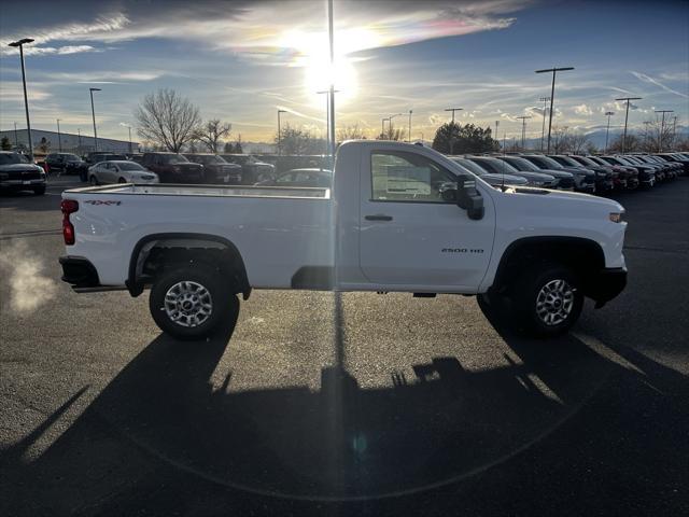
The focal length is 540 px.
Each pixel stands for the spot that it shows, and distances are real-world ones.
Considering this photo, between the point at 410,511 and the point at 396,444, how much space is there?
701 millimetres

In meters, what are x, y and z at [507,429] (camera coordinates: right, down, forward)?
(1.15, 1.20, 3.80)

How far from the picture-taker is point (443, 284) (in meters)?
5.41

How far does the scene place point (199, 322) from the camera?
212 inches

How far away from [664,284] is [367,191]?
5247mm

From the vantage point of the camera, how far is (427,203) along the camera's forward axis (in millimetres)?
5227

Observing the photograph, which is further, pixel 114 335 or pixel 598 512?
pixel 114 335

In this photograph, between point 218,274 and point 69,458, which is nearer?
point 69,458

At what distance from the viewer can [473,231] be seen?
206 inches

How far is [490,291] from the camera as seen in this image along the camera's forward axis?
561 centimetres

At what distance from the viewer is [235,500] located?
3020 millimetres

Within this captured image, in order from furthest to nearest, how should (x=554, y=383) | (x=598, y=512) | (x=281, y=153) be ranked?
(x=281, y=153), (x=554, y=383), (x=598, y=512)

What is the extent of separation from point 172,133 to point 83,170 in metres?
29.1

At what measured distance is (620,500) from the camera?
3.01 metres

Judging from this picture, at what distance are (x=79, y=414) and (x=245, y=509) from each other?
178cm

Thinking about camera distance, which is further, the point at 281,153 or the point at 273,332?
the point at 281,153

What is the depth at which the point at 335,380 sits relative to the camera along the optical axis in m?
4.60

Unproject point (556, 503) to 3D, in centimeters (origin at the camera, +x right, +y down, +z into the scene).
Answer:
(117, 135, 299)

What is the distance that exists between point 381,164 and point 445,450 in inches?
112

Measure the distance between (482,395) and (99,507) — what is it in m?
2.82

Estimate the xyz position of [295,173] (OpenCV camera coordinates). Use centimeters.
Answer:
(-175, -302, 1933)

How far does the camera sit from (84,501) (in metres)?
3.02

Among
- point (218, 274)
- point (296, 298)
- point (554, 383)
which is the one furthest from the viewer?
point (296, 298)
